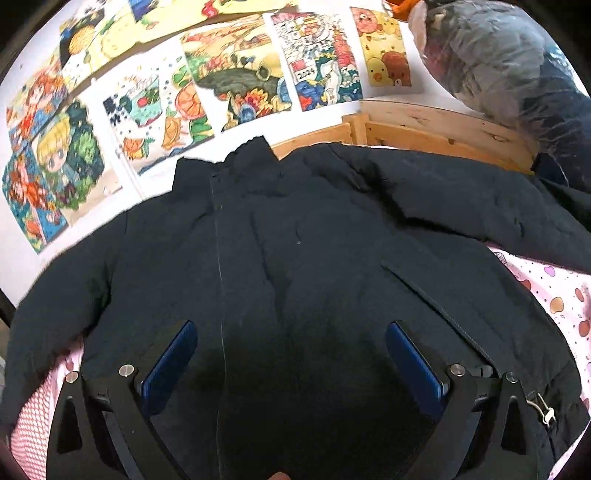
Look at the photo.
What distance separates the large black padded jacket located at <296, 240> from pixel <183, 333> (metres)? No need to be exact.
0.19 m.
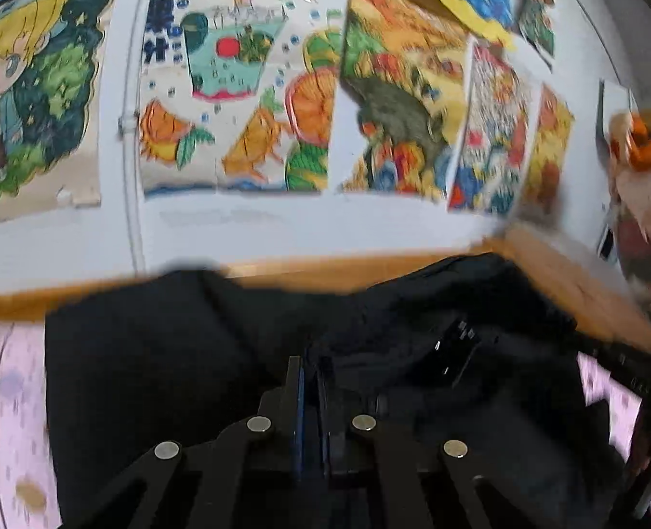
What distance separates pixel <122, 129> from pixel <331, 282> (metres)? No need to be exact.
0.36 m.
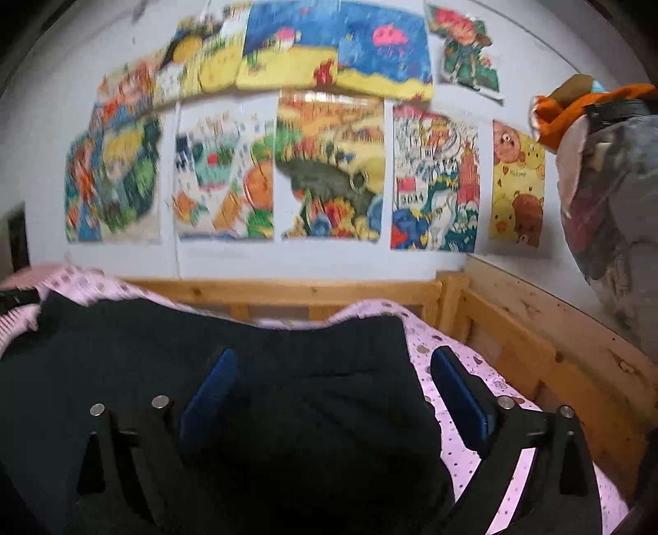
What distance separates the pink sheet located at <432, 342> from the wooden bed rail located at <288, 288> (metres)? No need to be exact.
0.33 m.
